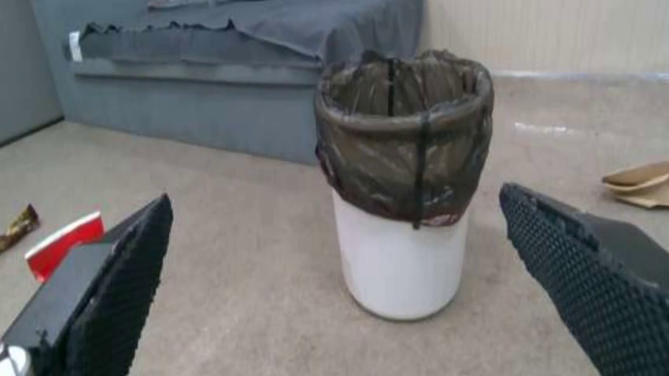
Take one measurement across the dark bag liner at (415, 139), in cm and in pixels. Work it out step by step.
Actual span ~ 23.0 cm
Edges: (317, 139), (490, 139)
Span in the image = 490 - 317 = 173 px
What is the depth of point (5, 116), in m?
1.519
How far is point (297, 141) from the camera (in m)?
1.047
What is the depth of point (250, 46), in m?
0.963
